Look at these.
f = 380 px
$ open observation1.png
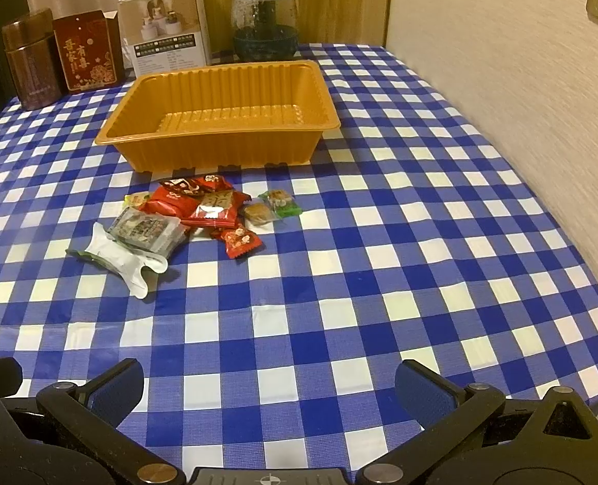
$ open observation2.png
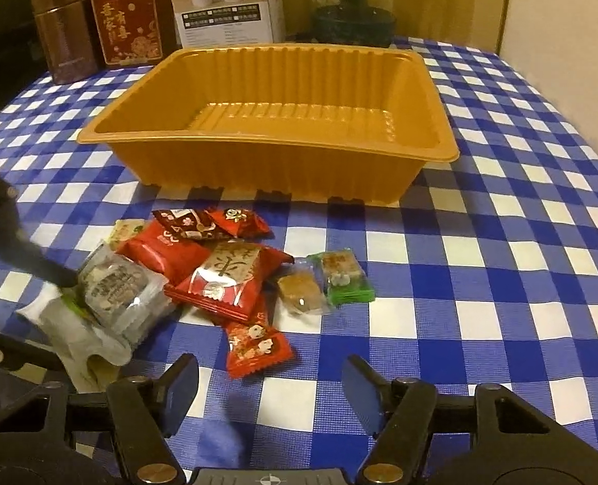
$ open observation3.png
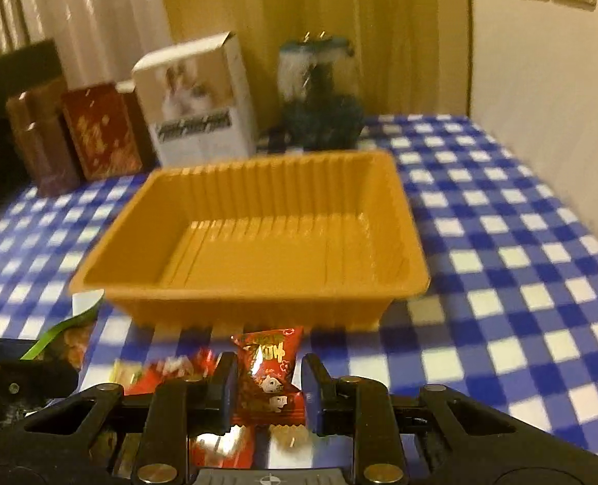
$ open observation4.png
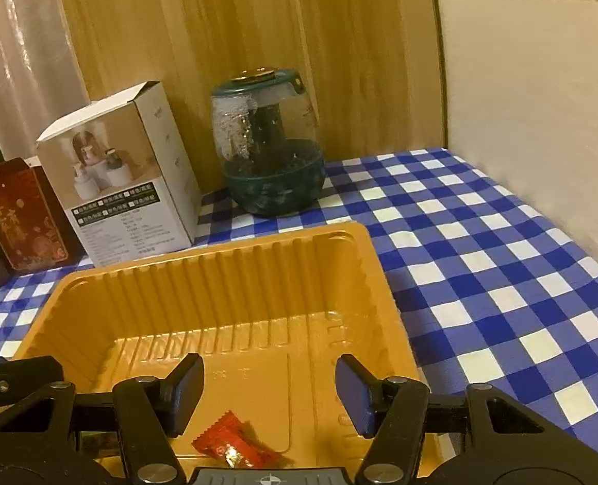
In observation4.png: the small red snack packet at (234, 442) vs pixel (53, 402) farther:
The small red snack packet at (234, 442)
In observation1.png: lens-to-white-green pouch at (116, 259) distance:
31.6 centimetres
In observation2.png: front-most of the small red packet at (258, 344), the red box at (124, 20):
The small red packet
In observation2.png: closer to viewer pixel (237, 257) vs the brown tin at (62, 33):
Pixel (237, 257)
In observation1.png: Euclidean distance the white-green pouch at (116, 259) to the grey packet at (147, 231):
4.0 centimetres
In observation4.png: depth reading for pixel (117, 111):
33.7 centimetres
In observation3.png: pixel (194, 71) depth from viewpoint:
45.2 centimetres
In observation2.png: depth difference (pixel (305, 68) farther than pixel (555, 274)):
14.4 centimetres
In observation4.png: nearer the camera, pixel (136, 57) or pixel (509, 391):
Pixel (509, 391)
